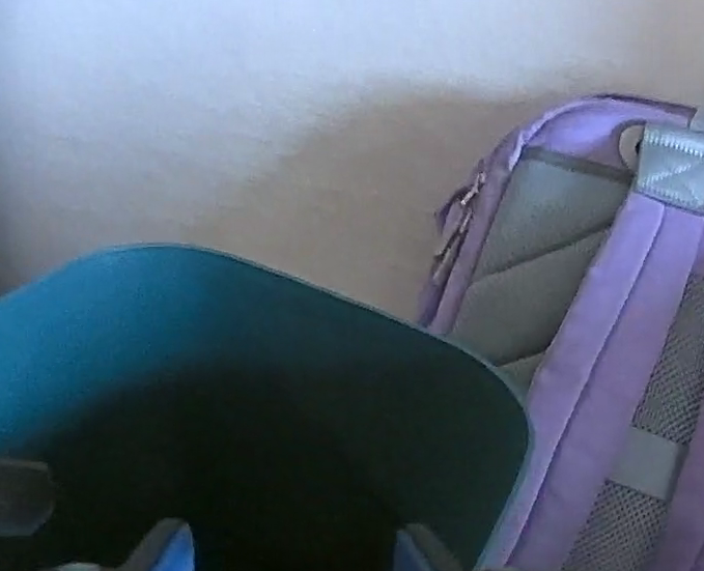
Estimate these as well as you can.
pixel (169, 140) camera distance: 649 millimetres
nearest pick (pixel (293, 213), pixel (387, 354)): pixel (387, 354)
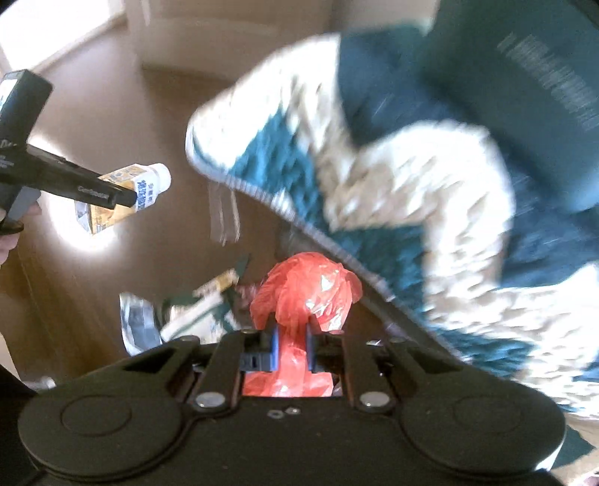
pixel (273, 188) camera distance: 293 millimetres
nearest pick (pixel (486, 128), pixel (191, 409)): pixel (191, 409)
